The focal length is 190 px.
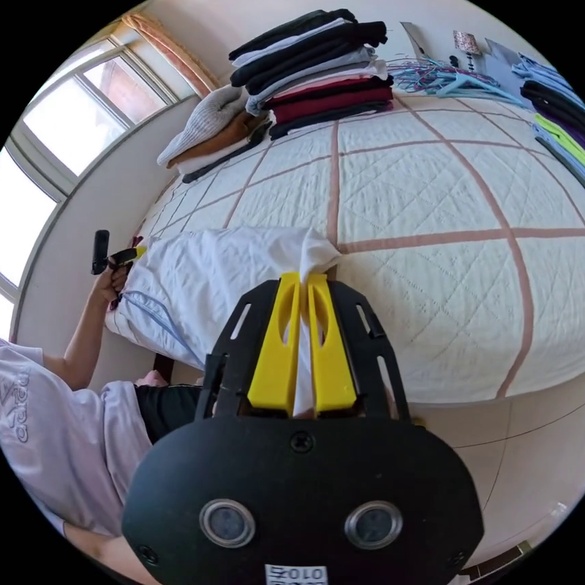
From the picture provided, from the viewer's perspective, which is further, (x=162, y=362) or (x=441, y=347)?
(x=162, y=362)

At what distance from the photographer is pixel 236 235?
0.225 meters

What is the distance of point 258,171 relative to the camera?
1.245 feet

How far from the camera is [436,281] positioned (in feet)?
0.450

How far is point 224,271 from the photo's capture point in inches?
8.74

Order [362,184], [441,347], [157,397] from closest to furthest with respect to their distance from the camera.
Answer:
[441,347], [362,184], [157,397]

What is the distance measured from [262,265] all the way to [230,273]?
44mm

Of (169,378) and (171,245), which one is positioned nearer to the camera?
(171,245)

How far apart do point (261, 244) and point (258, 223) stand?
8.8 centimetres

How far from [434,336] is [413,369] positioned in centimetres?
3.7

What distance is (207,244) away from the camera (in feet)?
0.873

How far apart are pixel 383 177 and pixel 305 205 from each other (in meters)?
0.111

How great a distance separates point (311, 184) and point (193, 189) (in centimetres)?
55.6

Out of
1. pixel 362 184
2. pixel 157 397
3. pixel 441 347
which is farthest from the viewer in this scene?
pixel 157 397

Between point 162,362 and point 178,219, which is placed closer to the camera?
point 178,219

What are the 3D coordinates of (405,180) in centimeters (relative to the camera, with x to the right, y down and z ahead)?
(13.8, -14.1, 18.8)

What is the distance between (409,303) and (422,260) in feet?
0.140

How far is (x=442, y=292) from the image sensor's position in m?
0.132

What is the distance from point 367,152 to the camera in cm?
24.6

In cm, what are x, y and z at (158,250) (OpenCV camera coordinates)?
(-30.1, -9.5, 36.6)

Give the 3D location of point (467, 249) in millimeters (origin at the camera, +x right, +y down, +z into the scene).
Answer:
(162, -42, 128)

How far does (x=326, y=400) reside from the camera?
0.058 m

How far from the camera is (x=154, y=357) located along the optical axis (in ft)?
3.667
